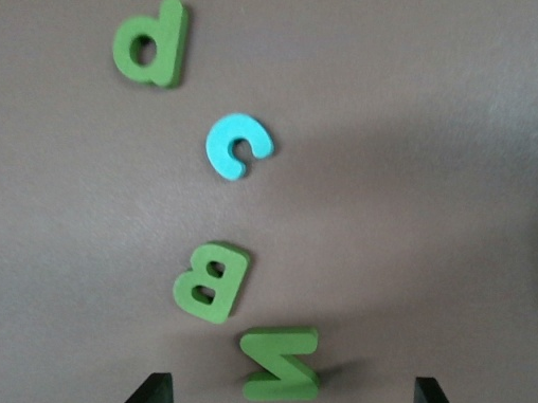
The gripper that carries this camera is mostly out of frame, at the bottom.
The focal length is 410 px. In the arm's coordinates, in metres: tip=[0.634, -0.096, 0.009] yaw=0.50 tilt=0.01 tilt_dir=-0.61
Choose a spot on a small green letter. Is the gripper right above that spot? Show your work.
Small green letter: at (166, 30)
Spot straight below the gripper: (295, 387)
Error right in the image ≈ -0.045 m
Error up in the image ≈ 0.143 m
Image right, in the arm's axes = (cos(yaw), sin(yaw)) = (cos(0.50), sin(0.50)) = (0.878, 0.479)
Image up, in the arm's axes = (-sin(yaw), cos(yaw)) = (-0.479, 0.878)
Move = error right × image right + error up × image up = -0.045 × (0.878, 0.479) + 0.143 × (-0.479, 0.878) = (-0.108, 0.104) m
Target = tip + move = (0.634, -0.096) + (-0.108, 0.104) = (0.526, 0.008) m
Distance to move = √((-0.108)² + 0.104²) = 0.150 m
Lined up (within 0.02 m)? 0.150 ≥ 0.02, so no
